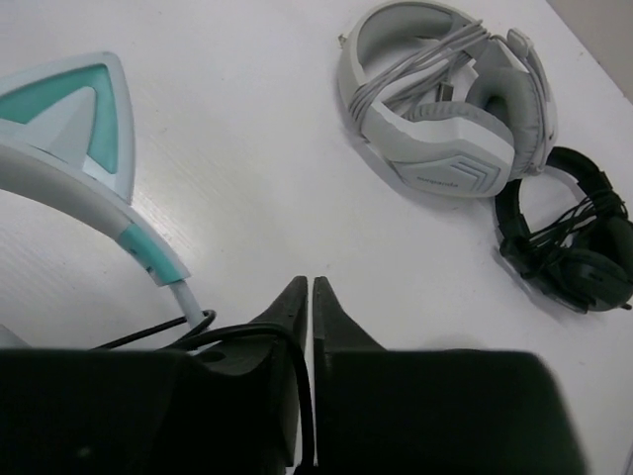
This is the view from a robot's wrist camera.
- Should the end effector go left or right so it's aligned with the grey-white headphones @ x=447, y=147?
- Right.
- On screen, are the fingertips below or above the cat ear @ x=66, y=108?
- Below.
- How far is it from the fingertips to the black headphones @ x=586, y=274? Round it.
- 36 cm.
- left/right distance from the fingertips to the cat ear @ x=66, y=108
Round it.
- Left by 7 cm.
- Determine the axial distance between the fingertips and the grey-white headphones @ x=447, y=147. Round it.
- 18 cm.
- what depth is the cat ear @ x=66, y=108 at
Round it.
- 12 cm.
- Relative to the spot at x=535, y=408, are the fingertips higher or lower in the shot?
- Higher.
